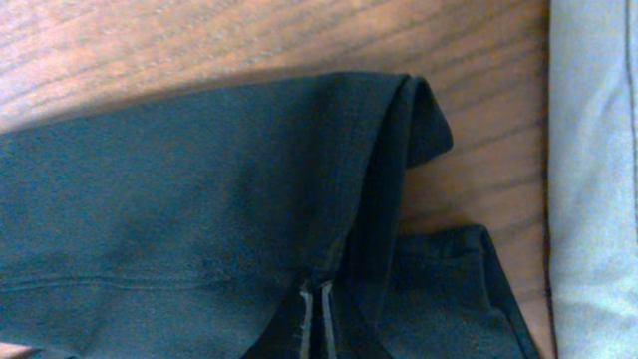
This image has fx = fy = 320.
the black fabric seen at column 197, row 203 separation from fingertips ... 0.053 m
